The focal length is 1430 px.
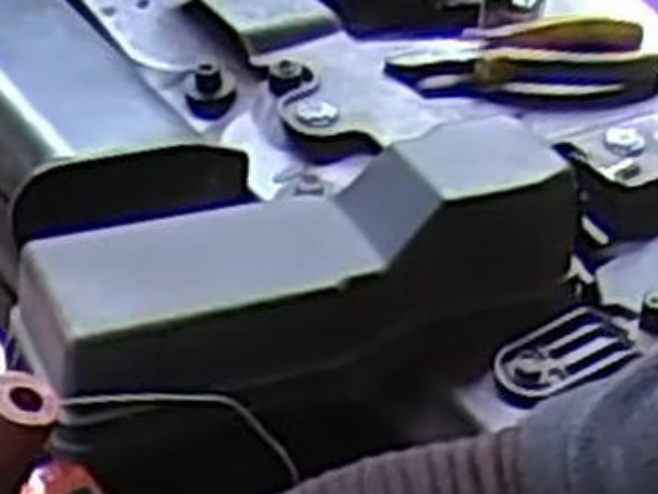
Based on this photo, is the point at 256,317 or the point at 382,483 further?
the point at 256,317

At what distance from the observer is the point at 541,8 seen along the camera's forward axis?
782 millimetres

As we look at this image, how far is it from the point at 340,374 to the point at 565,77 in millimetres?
266

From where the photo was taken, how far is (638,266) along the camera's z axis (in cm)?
64.4

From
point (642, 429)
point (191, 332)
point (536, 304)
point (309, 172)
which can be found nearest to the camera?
point (642, 429)

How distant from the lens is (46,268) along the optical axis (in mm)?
543

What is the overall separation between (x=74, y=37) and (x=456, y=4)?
0.225m

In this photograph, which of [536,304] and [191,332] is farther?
[536,304]

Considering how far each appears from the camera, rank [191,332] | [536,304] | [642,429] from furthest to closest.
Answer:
[536,304], [191,332], [642,429]

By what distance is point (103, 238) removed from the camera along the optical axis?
0.556 m

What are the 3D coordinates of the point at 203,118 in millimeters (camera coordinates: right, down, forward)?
(-62, -64, 717)

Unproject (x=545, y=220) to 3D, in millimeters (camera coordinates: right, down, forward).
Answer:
(87, -11, 569)

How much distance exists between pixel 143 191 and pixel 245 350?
117mm

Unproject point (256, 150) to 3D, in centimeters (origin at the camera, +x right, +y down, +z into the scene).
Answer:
(-3.4, -4.6, 68.6)

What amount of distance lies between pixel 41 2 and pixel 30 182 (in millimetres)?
152

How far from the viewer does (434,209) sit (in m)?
0.540

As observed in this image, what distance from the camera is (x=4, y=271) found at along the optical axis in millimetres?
631

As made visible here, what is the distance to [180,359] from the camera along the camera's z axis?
51.8 cm

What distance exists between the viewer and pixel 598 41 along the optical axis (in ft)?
2.531

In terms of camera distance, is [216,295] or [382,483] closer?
[382,483]

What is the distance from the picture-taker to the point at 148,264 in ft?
1.789

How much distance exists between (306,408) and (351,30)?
0.901 feet

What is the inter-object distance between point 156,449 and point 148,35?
0.304 meters
